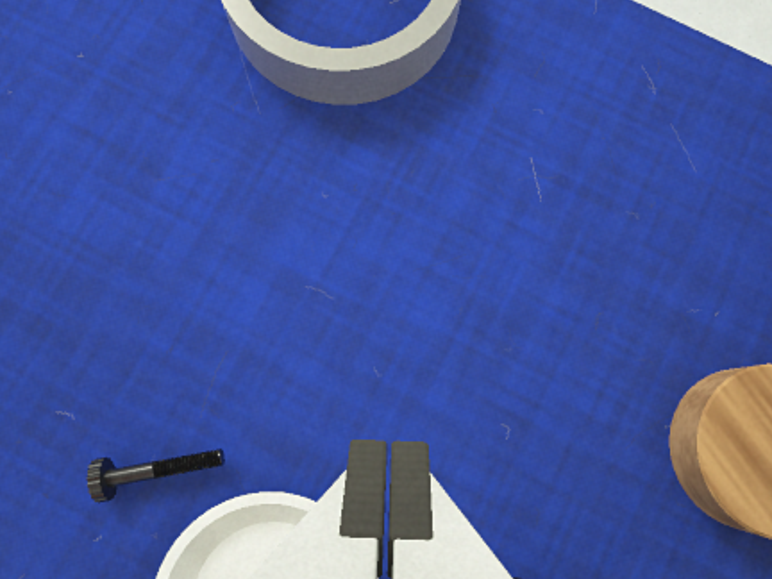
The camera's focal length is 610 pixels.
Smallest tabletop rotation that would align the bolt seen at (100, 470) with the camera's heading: 75 degrees
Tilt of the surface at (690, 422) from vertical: 1 degree
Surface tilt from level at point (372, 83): 90 degrees
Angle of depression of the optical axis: 78 degrees
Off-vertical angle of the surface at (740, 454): 90 degrees
